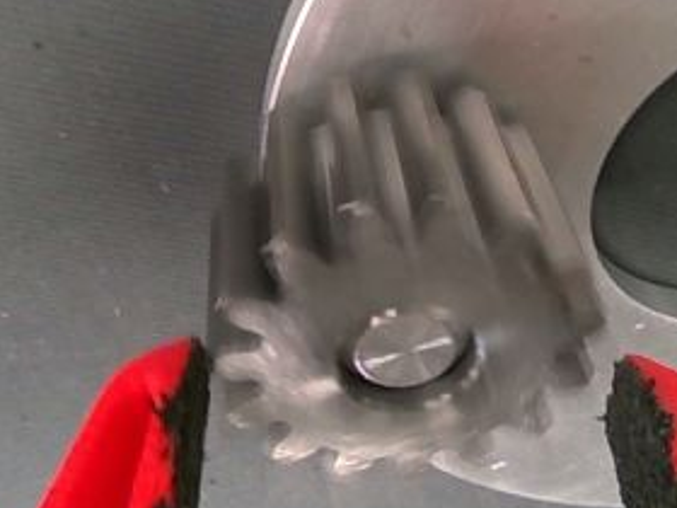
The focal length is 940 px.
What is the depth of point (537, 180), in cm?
10.6
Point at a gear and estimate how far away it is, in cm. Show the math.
Pixel: (400, 298)
Edge pixels: (214, 285), (578, 259)
Size in pixels = √((578 - 214)² + (285 - 259)²) = 365 px
Actual size ≈ 3.5 cm
Depth = focal length · actual size / size in pixels = 940 · 3.5 / 365 = 9.0 cm
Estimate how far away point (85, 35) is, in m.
0.111
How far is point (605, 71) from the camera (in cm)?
11.3
